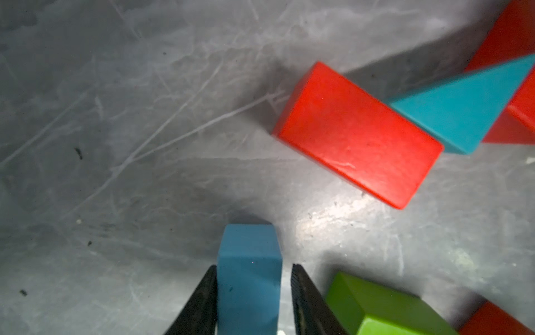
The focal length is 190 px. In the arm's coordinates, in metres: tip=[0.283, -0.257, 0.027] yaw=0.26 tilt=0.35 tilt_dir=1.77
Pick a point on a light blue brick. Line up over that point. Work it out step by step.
Light blue brick: pixel (248, 275)
Going straight down, the gripper lands at: (262, 273)
Error right in the picture ≈ -0.006 m
Error up in the picture ≈ 0.012 m
Picture right, in the arm's axes = (cos(yaw), sin(yaw)) = (cos(0.26), sin(0.26)) = (0.966, 0.257)
Picture up, in the arm's axes = (-sin(yaw), cos(yaw)) = (-0.257, 0.966)
Move = error right × picture right + error up × picture up = -0.006 × (0.966, 0.257) + 0.012 × (-0.257, 0.966) = (-0.009, 0.010) m
Goal = tip + move = (0.283, -0.257) + (-0.009, 0.010) = (0.274, -0.247) m
Distance to move = √((-0.009)² + 0.010²) = 0.013 m
Lined up before moving (within 0.02 m)? 0.013 < 0.02, so yes
